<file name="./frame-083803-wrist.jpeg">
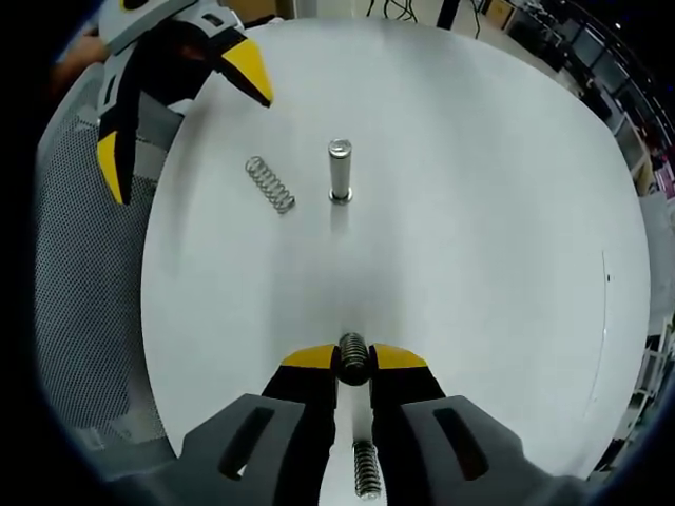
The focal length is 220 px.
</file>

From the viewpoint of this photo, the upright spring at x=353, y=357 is 0.106 meters away.
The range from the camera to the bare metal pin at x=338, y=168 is 0.118 meters.
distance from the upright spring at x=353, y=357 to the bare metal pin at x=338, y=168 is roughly 0.102 meters
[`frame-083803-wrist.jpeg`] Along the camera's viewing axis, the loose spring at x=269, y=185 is 0.162 meters out.
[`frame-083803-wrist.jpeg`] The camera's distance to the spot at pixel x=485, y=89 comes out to 0.201 meters.
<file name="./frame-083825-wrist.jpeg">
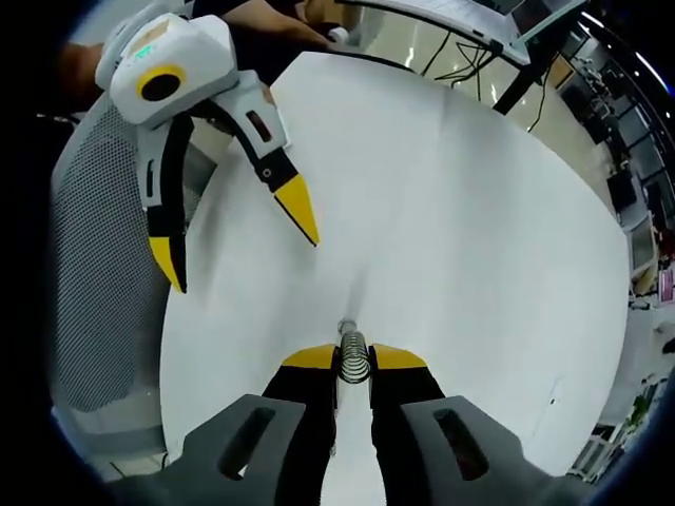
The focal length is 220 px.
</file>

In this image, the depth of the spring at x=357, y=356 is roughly 0.107 meters.
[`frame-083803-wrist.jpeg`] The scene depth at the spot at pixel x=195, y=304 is 0.143 meters.
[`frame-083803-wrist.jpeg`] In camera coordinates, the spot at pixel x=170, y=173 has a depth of 0.168 meters.
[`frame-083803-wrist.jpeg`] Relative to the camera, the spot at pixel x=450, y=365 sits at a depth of 0.136 meters.
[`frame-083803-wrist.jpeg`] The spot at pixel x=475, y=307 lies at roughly 0.145 meters from the camera.
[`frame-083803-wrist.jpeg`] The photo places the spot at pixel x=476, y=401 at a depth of 0.128 meters.
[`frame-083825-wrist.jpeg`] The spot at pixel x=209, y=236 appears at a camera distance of 0.204 meters.
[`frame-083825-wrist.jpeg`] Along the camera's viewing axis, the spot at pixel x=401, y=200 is 0.227 meters out.
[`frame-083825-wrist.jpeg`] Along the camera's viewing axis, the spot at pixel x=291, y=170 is 0.132 meters out.
